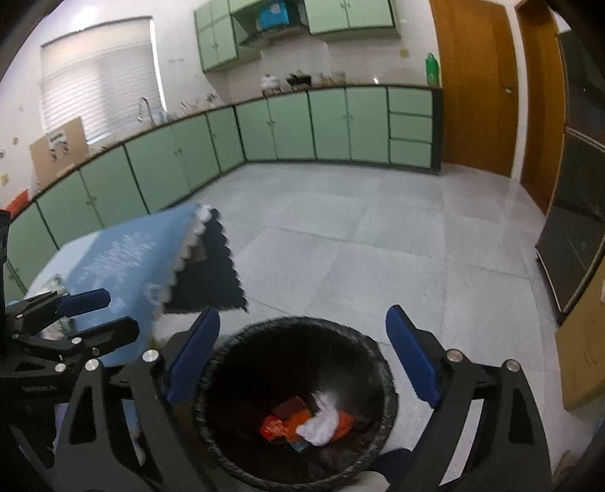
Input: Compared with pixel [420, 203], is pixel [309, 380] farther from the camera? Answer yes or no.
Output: no
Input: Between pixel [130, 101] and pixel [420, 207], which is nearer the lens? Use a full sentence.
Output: Looking at pixel [420, 207] and pixel [130, 101], the camera sits closer to pixel [420, 207].
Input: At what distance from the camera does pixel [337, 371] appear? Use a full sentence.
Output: Looking through the camera, pixel [337, 371] is about 0.43 m away.
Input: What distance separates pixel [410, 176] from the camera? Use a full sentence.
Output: Looking through the camera, pixel [410, 176] is about 1.69 m away.
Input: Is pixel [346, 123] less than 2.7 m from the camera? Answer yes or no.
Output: yes
